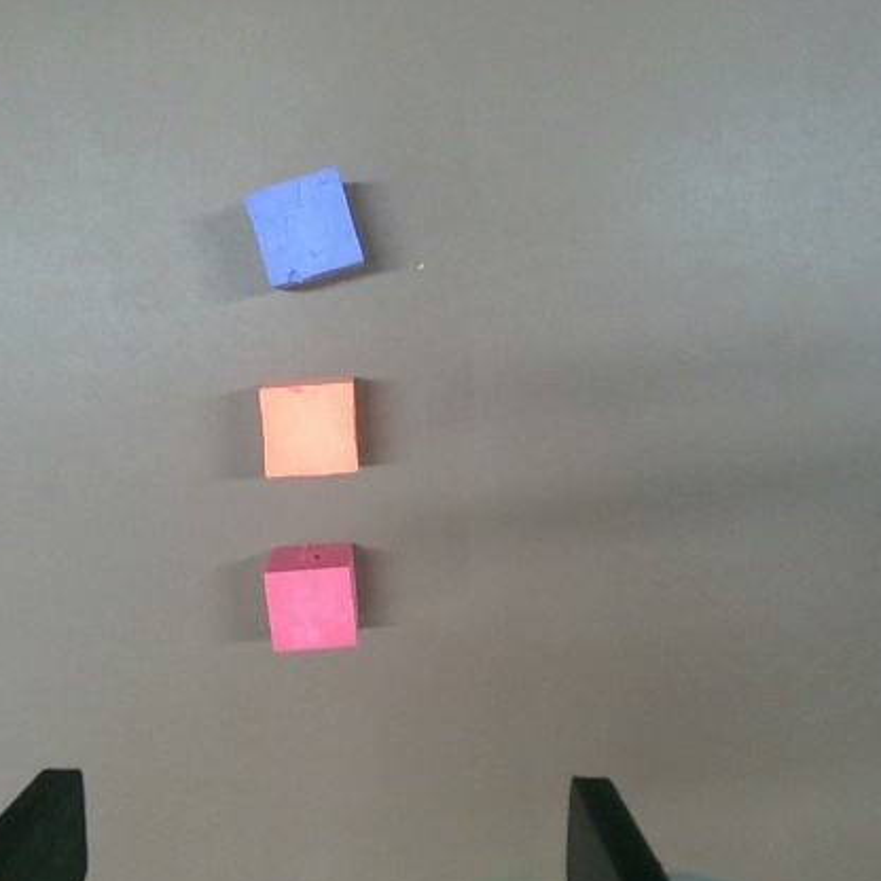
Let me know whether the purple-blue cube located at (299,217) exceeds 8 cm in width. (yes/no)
No
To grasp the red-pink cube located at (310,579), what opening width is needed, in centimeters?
6.1
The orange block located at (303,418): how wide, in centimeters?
6.0
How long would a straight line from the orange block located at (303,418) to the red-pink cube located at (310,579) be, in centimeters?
11.2
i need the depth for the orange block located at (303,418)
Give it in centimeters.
54.4
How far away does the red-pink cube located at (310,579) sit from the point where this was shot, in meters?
0.570
